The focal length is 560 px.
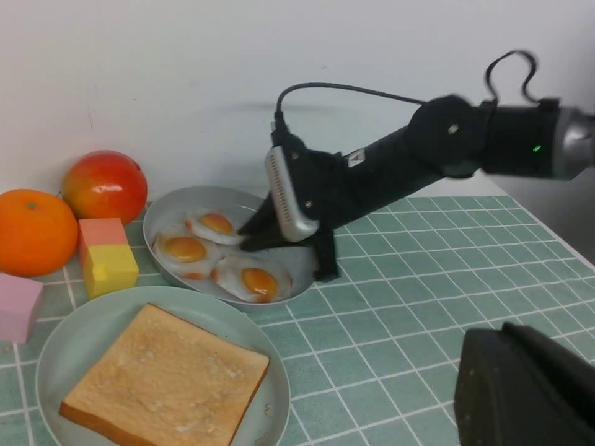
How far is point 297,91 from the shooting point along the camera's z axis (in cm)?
61.0

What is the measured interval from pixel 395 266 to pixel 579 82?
0.403m

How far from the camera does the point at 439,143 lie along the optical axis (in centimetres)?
44.6

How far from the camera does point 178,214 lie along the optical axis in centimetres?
58.5

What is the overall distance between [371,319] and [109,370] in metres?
0.307

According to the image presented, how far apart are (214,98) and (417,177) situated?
9.07 inches

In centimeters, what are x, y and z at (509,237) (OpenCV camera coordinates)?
(32.5, 2.3, 87.1)

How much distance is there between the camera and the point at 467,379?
0.110 m

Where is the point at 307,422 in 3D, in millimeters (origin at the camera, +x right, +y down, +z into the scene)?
(8, 170, 476)

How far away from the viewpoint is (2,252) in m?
0.434

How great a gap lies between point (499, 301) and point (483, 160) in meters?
0.326

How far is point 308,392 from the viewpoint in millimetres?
502

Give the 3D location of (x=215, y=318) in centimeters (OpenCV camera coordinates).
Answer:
(-7.2, 8.5, 49.0)

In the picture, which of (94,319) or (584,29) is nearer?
(94,319)

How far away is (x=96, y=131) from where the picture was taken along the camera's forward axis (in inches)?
21.04

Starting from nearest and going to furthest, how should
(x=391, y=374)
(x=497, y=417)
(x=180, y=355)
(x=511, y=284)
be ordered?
(x=497, y=417), (x=180, y=355), (x=391, y=374), (x=511, y=284)

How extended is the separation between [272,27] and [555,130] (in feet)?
0.910

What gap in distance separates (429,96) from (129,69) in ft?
1.229

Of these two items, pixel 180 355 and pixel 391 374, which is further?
pixel 391 374

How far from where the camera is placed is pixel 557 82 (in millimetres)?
803

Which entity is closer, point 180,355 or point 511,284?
point 180,355

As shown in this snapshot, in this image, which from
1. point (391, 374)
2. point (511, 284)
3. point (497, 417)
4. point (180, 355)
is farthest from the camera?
point (511, 284)

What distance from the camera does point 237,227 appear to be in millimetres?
594
